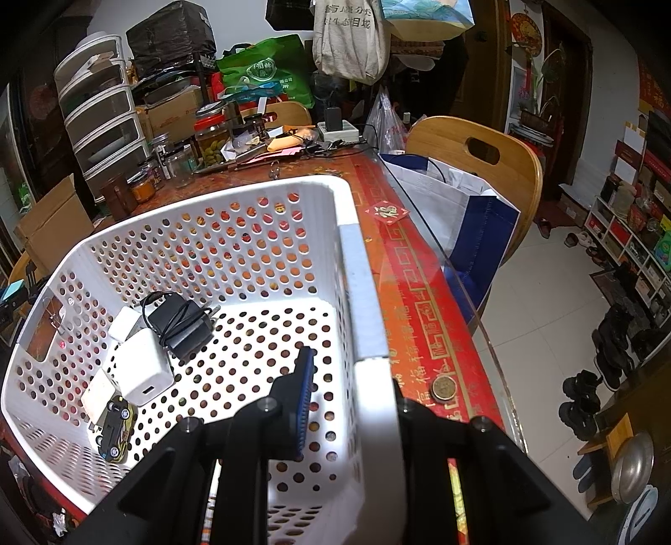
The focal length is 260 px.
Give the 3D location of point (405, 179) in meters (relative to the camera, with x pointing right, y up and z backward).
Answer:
(0.149, 0.221, -0.478)

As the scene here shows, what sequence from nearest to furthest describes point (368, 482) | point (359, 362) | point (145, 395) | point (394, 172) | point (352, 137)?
point (368, 482) < point (359, 362) < point (145, 395) < point (394, 172) < point (352, 137)

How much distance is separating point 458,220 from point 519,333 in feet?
3.095

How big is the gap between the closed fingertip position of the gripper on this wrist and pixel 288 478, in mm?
93

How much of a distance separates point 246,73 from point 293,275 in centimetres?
110.9

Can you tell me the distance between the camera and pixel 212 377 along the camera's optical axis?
18.7 centimetres

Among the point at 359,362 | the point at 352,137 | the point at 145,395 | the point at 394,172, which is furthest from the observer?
the point at 352,137

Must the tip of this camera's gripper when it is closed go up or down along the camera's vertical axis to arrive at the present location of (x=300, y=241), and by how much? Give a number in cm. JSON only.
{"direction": "up", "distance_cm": 7.3}

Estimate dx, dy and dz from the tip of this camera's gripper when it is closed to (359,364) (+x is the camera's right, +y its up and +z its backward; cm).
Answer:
(0.7, 1.2, 5.0)

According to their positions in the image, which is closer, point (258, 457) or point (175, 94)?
point (258, 457)

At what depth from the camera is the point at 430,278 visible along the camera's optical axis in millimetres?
267

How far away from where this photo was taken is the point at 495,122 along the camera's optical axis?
1.524m

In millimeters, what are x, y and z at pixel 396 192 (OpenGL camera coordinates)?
(108, 160, -405)

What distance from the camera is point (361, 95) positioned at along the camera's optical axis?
771 mm

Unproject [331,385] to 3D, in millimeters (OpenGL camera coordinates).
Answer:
(-1, -72, -181)

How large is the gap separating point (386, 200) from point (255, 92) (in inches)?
35.50

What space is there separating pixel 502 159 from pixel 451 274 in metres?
0.349

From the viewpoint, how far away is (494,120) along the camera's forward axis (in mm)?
1523

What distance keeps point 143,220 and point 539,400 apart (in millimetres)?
1346

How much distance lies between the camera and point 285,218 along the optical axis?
186 mm

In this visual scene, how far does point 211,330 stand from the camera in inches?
8.49

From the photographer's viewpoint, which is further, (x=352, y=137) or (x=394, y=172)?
(x=352, y=137)

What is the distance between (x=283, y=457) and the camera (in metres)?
0.070

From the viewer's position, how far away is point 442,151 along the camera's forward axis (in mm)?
537

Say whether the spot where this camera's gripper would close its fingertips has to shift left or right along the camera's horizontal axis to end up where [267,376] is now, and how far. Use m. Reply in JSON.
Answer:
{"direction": "left", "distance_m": 0.051}

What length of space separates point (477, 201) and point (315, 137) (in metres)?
0.426

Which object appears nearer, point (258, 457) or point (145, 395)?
point (258, 457)
